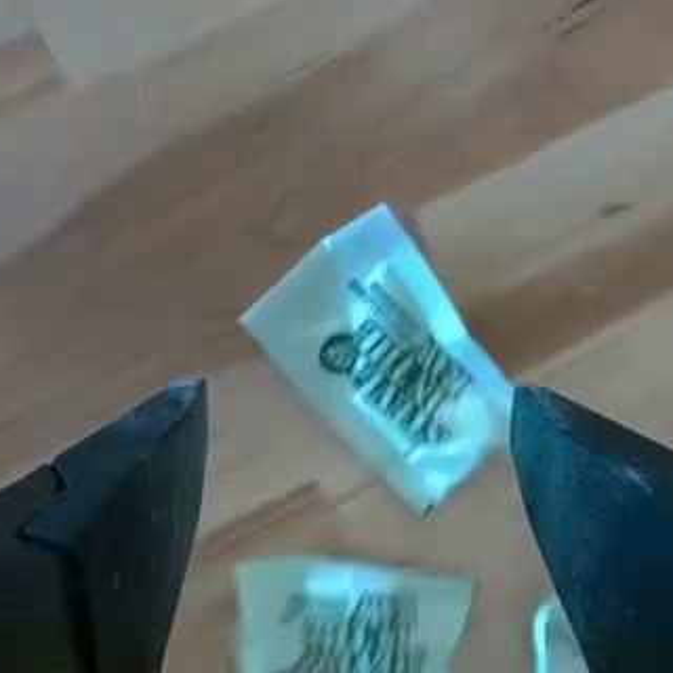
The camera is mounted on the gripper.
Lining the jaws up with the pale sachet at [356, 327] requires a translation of 0.1 cm to the left and 0.5 cm up.
